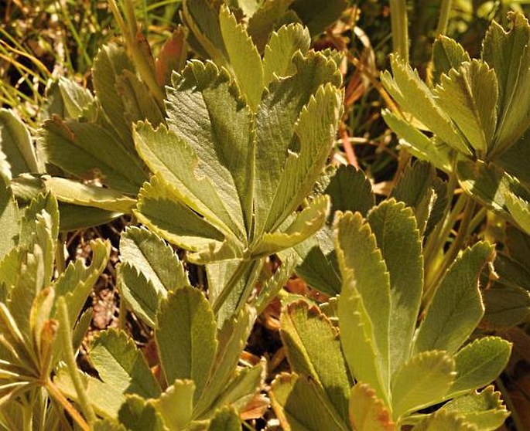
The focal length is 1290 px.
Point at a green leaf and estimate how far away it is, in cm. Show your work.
Position in the image: (363, 302)
Edge pixels: (350, 212), (378, 396)
Apparent size = sqrt((378 - 350)^2 + (396 - 212)^2) = 186 px
Actual size: about 4.9 cm
Depth = focal length * actual size / apparent size = 1290 * 4.9 / 186 = 34.0 cm
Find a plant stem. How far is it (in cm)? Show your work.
Position in the image: (73, 361)
Edge pixels: (57, 300), (91, 424)
Apparent size = sqrt((91 - 57)^2 + (424 - 300)^2) = 129 px
Actual size: about 3.1 cm
Depth = focal length * actual size / apparent size = 1290 * 3.1 / 129 = 31.0 cm
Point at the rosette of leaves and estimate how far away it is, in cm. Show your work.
Position in the image: (241, 149)
Edge pixels: (190, 260), (299, 26)
Apparent size = sqrt((299 - 190)^2 + (260 - 26)^2) = 258 px
Actual size: about 7.5 cm
Depth = focal length * actual size / apparent size = 1290 * 7.5 / 258 = 37.5 cm
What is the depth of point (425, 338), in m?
0.369
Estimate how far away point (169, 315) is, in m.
0.342
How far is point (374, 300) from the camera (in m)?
0.348
